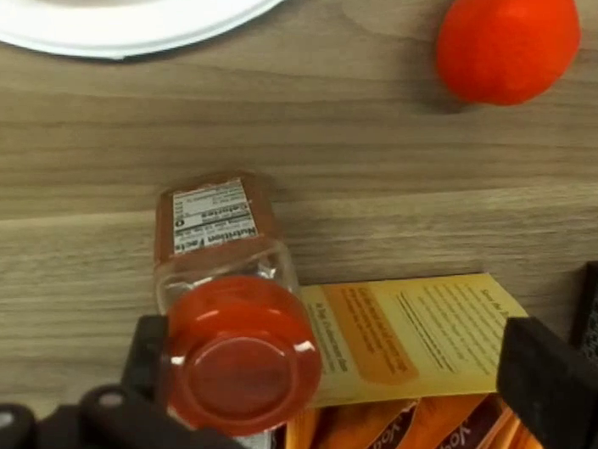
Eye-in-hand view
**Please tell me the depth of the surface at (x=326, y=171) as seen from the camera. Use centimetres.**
26.0 cm

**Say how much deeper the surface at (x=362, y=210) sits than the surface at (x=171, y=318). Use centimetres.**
10.5 cm

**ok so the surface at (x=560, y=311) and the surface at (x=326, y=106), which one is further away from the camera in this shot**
the surface at (x=560, y=311)

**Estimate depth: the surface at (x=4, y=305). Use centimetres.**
25.6 cm

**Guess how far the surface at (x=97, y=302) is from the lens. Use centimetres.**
26.4 cm

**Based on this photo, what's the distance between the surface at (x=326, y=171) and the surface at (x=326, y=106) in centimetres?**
2.7 cm

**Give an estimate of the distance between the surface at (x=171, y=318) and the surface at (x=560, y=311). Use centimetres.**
21.4 cm

